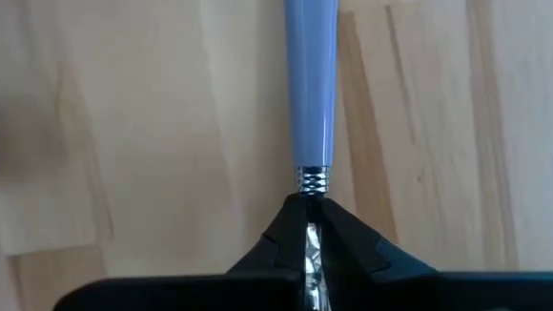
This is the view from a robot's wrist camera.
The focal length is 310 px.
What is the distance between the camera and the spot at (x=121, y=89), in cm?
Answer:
10.6cm.
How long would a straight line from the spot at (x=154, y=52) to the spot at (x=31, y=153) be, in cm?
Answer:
5.8cm.
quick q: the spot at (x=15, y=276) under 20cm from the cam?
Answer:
Yes.
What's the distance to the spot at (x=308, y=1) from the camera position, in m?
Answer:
0.091m.
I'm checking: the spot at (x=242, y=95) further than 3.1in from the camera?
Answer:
Yes.
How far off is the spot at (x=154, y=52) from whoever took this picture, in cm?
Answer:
10.4cm.
